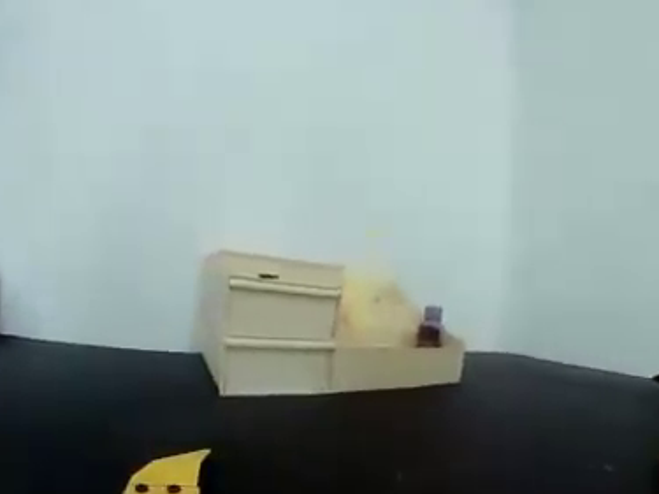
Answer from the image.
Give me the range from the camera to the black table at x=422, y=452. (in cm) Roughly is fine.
24 cm.
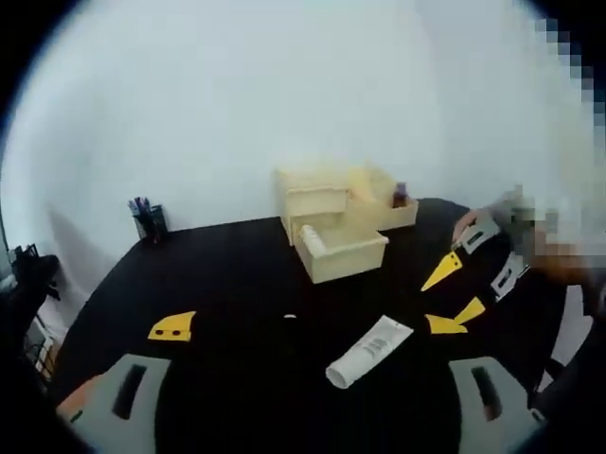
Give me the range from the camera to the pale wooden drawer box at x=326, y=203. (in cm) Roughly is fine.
41 cm.
